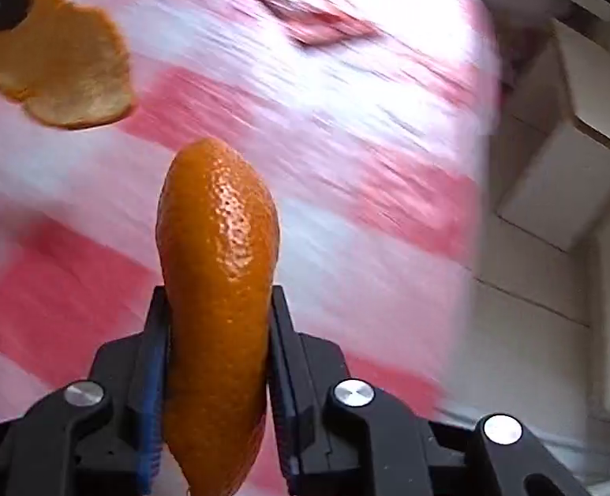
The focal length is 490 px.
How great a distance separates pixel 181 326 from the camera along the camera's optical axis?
9.6 centimetres

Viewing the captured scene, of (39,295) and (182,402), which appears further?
(39,295)

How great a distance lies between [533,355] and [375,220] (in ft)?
2.17

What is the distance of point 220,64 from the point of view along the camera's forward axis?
0.25 m

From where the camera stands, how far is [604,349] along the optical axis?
2.299 ft

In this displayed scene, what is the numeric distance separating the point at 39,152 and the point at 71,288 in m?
0.07

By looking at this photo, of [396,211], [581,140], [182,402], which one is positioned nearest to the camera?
[182,402]

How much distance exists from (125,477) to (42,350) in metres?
0.11

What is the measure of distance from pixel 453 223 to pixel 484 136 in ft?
0.26

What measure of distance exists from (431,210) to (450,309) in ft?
0.17

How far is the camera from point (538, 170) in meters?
0.79

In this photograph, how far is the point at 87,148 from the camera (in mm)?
201

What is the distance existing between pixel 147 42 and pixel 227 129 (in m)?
0.08

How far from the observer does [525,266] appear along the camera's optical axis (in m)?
0.83

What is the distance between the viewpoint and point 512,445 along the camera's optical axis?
0.07 metres

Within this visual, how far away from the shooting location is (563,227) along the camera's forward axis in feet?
2.80

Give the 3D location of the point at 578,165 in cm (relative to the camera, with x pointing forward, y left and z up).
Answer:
(74.4, -48.7, 12.5)

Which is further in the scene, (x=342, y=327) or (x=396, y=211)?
(x=396, y=211)

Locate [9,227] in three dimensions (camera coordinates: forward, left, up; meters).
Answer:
(0.170, 0.119, 0.006)

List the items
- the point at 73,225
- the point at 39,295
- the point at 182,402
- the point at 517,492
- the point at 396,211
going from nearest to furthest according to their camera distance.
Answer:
the point at 517,492 → the point at 182,402 → the point at 39,295 → the point at 73,225 → the point at 396,211

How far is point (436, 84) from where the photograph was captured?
0.29 m

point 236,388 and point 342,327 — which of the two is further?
point 342,327

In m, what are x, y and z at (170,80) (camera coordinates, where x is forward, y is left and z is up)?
(0.236, 0.070, 0.088)
